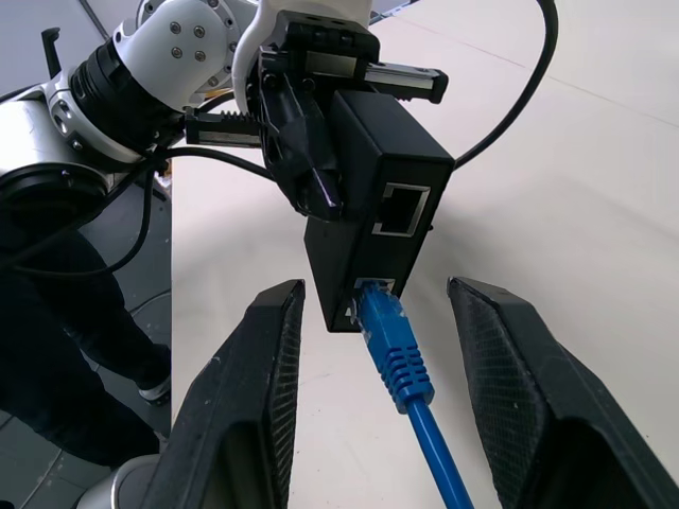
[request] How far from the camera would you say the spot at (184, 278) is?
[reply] 345 millimeters.
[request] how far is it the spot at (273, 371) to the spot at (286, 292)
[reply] I'd say 29 millimeters.
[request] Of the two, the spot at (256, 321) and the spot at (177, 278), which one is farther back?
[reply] It's the spot at (177, 278).
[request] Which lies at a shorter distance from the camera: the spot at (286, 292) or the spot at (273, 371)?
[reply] It's the spot at (273, 371).
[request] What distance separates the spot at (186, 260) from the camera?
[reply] It's roughly 361 millimeters from the lens.
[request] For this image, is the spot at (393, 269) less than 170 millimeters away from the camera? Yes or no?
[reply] Yes
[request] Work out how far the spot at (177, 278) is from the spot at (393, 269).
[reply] My estimate is 274 millimeters.
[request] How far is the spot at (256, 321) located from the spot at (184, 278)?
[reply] My estimate is 292 millimeters.
